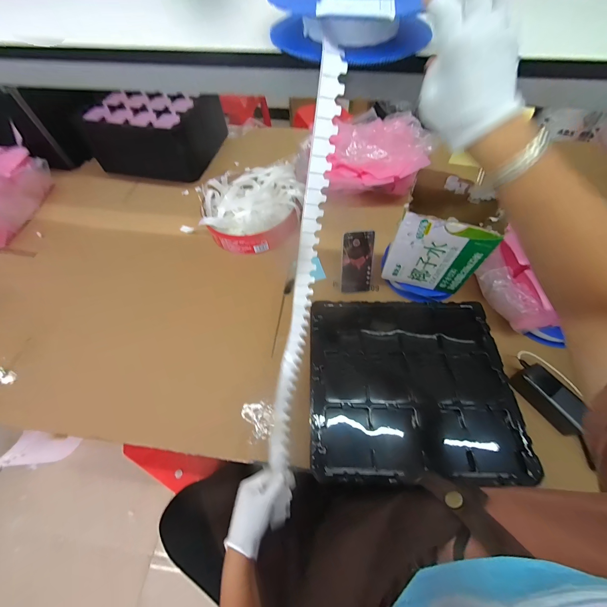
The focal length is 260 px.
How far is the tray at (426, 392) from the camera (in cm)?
53.1
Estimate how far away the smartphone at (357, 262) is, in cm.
65.9
